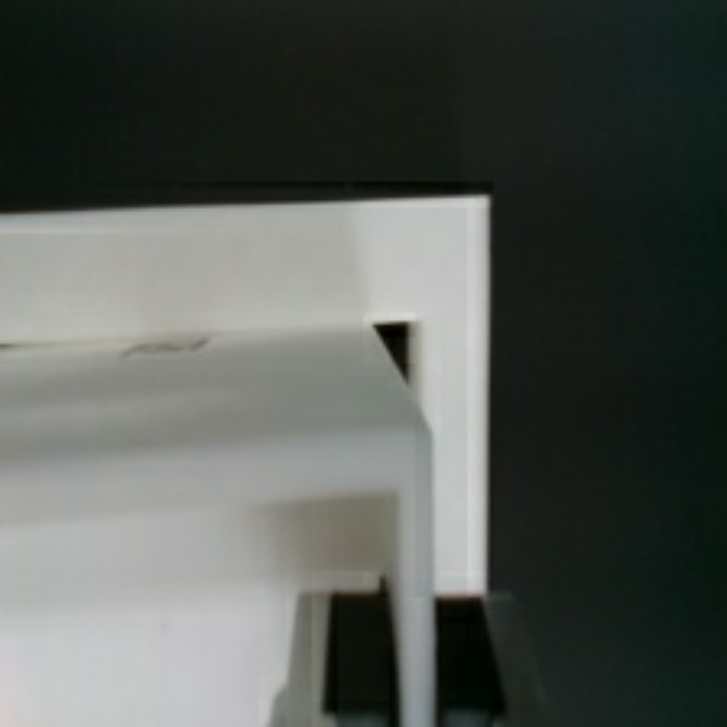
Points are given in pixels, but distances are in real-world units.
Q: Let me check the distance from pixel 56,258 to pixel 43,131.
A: 4.1cm.
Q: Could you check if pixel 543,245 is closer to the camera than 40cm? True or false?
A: True.
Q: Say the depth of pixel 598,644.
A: 19.5cm.
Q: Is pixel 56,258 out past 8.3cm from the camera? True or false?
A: True.
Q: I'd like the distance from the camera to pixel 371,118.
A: 17.5cm.
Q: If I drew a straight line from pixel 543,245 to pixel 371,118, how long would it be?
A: 6.6cm.
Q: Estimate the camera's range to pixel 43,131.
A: 16.7cm.
